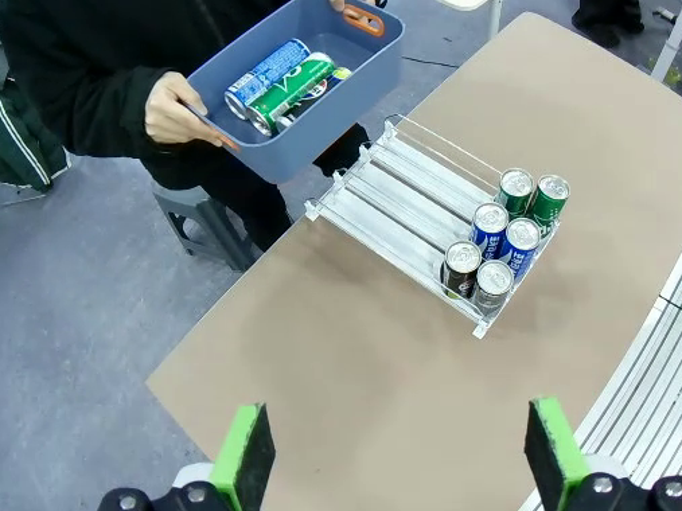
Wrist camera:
### If the green can at <265, 113> gets picked up only if it is not farther from the camera than the grey stool at <180, 205>, does the green can at <265, 113> get picked up?
yes

### Would pulling the dark can at <462, 261> toward the green can at <265, 113> mean dragging it to the left in the image?
yes

### Horizontally speaking, is the blue beverage can at <268, 73> between the dark can at <462, 261> and the right edge of the image?
no

### Turning the image 90 degrees clockwise, in which half would the grey stool at <180, 205> land, top or bottom?
top

